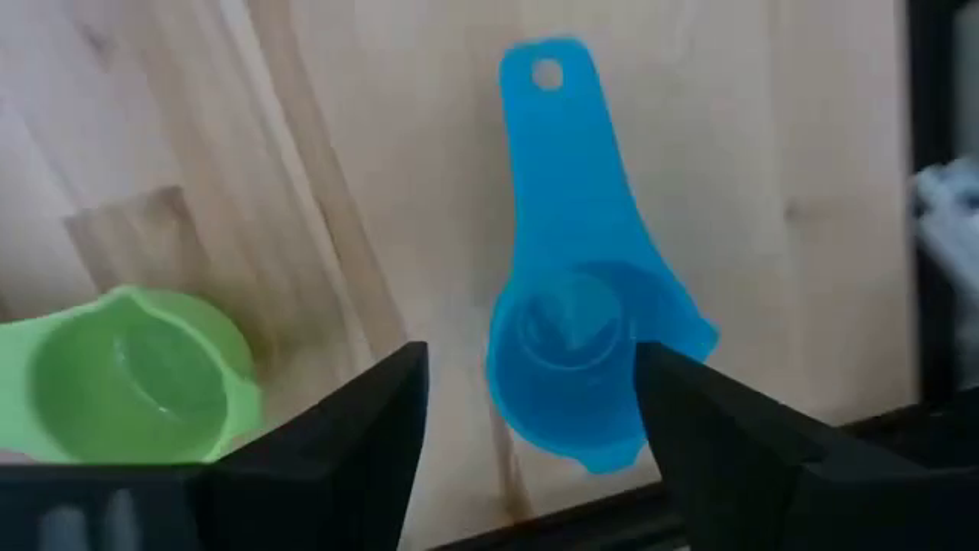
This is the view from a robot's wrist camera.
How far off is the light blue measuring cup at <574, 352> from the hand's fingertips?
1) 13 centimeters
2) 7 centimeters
2
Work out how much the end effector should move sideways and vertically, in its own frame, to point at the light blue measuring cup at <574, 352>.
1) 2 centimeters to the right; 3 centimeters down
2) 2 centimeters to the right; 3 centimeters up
1
